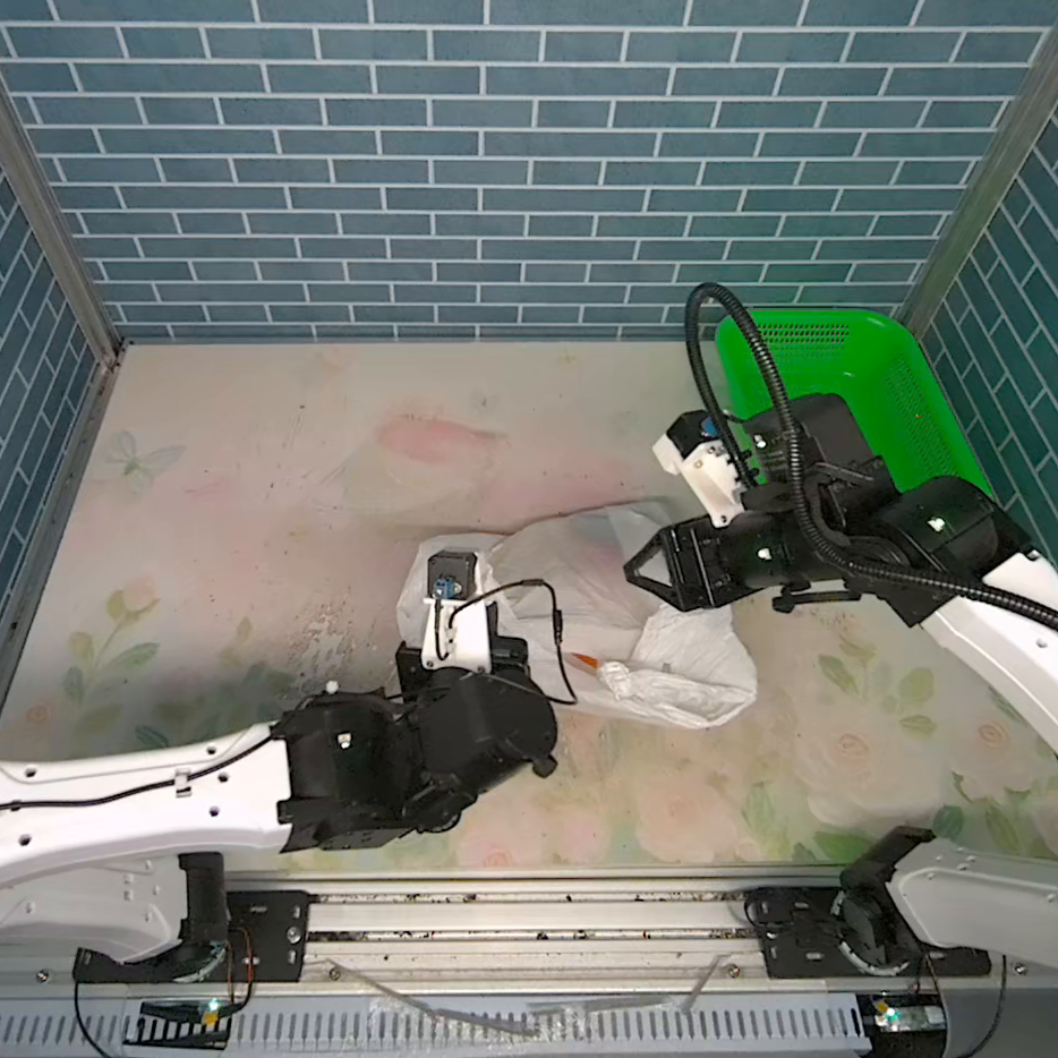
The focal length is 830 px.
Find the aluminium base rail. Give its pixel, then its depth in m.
(406, 987), 0.732 m
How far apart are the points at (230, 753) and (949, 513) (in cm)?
44.4
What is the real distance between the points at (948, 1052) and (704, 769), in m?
0.283
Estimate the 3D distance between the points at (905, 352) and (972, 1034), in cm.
75.3
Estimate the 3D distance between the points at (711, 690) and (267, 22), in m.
0.823
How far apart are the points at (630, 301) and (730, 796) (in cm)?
67.4
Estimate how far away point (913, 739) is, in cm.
87.3
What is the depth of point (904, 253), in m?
1.162
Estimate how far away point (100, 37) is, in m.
0.925
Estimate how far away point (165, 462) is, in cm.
110.0
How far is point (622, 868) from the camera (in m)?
0.803
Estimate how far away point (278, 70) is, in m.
0.957
